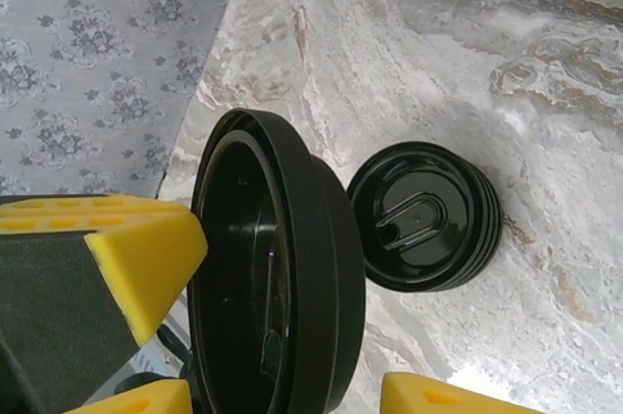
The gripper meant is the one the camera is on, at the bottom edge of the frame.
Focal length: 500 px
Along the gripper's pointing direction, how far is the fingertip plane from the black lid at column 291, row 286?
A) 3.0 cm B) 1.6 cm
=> B
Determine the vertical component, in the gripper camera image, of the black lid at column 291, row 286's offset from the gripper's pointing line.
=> 1.5 cm up.
